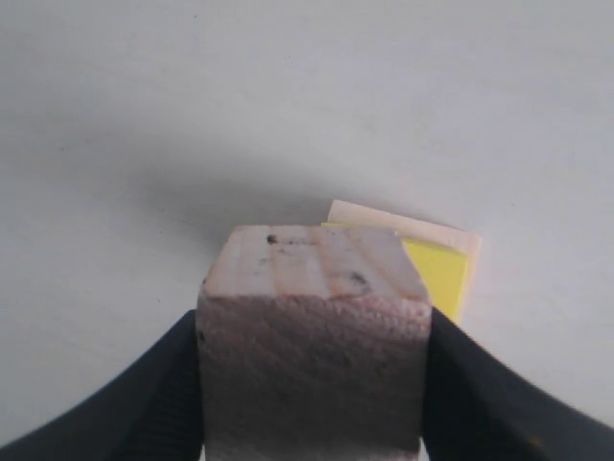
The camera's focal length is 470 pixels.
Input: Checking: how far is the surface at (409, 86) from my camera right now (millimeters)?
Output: 321 mm
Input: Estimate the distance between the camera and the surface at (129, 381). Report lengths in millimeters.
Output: 82 mm
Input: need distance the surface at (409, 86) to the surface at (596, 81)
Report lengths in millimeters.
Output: 112 mm
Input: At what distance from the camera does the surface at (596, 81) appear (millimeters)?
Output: 294 mm
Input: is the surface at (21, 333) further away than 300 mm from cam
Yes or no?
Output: yes
